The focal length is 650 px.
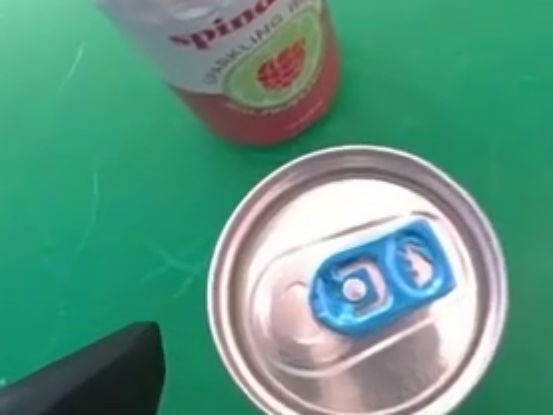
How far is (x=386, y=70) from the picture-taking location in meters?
0.267

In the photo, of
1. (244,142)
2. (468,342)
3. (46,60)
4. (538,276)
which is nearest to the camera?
(468,342)

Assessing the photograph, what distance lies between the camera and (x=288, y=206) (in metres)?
0.123

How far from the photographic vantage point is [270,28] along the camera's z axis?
0.194 m

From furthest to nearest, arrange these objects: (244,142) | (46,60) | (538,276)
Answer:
(46,60)
(244,142)
(538,276)

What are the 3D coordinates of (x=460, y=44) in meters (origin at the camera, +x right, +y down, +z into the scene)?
(0.076, -0.067, 0.263)

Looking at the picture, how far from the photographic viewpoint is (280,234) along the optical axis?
0.122 meters

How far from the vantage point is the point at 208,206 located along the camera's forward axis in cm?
26.9

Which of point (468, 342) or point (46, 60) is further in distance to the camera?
point (46, 60)

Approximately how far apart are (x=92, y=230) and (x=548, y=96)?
0.193 meters

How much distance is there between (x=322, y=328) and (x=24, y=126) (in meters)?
0.223

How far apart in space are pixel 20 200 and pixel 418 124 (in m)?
0.170

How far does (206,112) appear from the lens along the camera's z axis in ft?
0.776

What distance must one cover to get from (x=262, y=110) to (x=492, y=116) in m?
0.093

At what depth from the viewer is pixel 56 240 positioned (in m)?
0.279

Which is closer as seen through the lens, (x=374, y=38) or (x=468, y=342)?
(x=468, y=342)

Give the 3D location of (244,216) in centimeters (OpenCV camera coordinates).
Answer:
(-0.6, 0.2, 12.2)

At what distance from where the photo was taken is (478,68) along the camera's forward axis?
259mm

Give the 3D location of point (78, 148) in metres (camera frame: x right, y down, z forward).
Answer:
(-0.083, -0.025, 0.288)

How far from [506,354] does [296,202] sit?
0.477ft

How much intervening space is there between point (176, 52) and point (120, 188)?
0.334 feet

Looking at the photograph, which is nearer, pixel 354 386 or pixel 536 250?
pixel 354 386

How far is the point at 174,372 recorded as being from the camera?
9.98 inches
